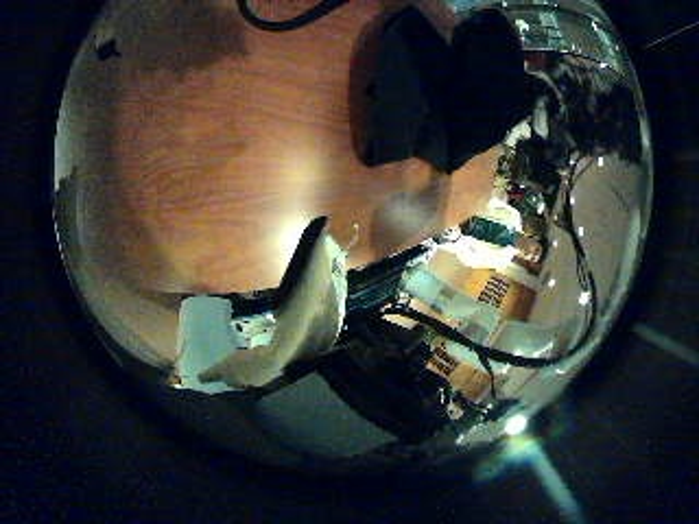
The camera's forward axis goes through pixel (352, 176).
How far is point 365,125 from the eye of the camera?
8.04 inches

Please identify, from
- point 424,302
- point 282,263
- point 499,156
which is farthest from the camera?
point 499,156

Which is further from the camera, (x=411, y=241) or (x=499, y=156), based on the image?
(x=499, y=156)

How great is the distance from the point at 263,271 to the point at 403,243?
258 millimetres

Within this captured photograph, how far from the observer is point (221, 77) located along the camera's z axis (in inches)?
4.29

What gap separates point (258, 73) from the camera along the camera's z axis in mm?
126

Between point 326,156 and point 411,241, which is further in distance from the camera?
point 411,241

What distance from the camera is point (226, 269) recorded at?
0.145 metres

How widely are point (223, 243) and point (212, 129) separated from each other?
0.384ft

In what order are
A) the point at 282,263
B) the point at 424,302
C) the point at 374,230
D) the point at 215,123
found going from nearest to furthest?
the point at 215,123 < the point at 282,263 < the point at 374,230 < the point at 424,302

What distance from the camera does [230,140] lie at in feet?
0.422

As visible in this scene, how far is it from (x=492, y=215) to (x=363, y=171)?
4.166ft

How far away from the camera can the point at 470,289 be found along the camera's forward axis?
144.08 inches

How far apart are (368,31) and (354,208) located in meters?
0.241

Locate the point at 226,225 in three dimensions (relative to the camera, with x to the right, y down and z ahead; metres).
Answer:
(-0.130, 0.051, 0.140)

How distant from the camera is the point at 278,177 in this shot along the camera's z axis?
0.531ft

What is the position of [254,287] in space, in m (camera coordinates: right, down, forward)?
(-0.126, 0.143, 0.168)

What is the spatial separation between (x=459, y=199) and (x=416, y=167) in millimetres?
270

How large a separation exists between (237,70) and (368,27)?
171 mm

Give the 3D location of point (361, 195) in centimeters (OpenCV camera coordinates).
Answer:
(1.3, 2.6, 22.6)

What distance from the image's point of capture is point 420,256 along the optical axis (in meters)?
0.477

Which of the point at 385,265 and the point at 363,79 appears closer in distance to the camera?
the point at 363,79

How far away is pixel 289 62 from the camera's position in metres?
0.138
